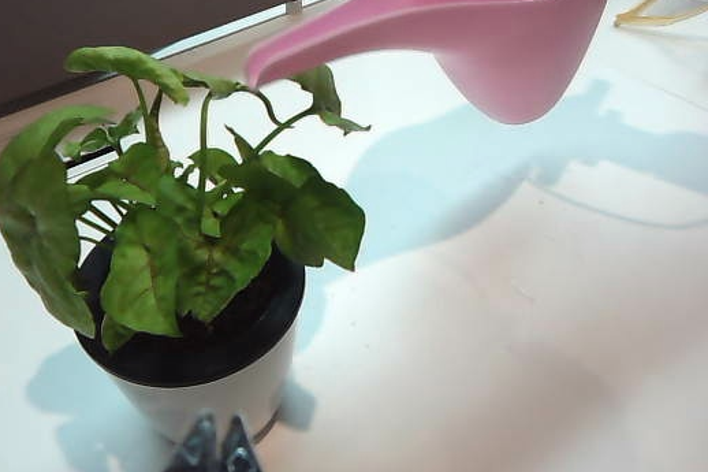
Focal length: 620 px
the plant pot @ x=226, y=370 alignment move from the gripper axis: Left by 2.1 cm, down by 15.1 cm.
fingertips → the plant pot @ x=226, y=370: 22.4 cm.
